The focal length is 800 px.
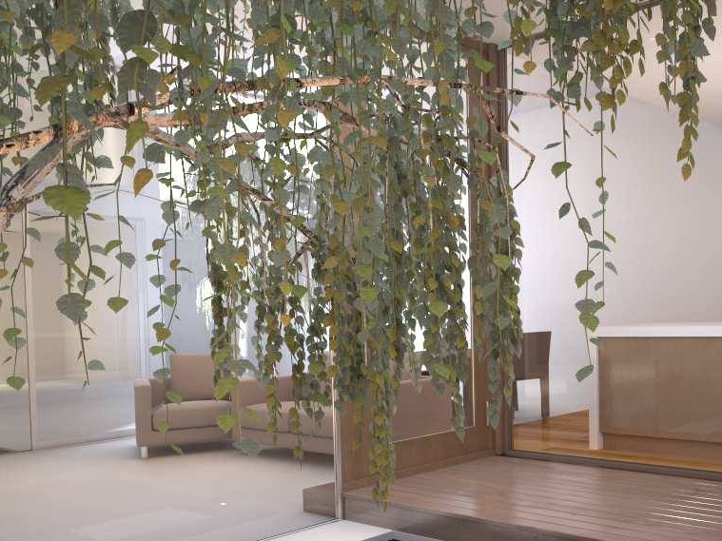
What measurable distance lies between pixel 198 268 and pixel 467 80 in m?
2.35

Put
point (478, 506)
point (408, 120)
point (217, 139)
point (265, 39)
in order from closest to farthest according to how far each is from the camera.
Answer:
point (265, 39)
point (408, 120)
point (217, 139)
point (478, 506)

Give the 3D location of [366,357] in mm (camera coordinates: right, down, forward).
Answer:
(11, 171, 1630)

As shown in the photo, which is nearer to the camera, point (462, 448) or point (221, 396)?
point (221, 396)

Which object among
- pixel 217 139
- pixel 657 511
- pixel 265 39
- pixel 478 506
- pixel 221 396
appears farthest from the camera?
pixel 478 506

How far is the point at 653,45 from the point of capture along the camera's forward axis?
4.01 metres

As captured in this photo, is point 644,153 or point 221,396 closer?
point 221,396

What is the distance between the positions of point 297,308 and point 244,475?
2.27 metres

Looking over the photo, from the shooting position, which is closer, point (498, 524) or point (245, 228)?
point (245, 228)

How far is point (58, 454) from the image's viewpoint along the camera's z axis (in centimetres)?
342

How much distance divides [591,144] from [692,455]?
179cm

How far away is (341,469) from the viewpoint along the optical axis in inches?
162

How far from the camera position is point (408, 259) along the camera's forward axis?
1516mm

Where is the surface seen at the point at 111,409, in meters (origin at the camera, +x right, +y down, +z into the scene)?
(-0.92, 0.55, 3.54)

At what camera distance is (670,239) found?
12.8ft

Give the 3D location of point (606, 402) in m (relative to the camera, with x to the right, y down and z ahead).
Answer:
(1.29, 0.71, 4.18)

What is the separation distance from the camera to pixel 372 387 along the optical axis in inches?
63.7

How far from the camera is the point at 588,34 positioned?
1123mm

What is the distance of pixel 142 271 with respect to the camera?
365 cm

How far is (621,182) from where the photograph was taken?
4.15 metres

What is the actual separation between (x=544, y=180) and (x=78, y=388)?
2.50 metres

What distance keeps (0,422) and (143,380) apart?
49cm

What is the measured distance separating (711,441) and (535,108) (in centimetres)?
218
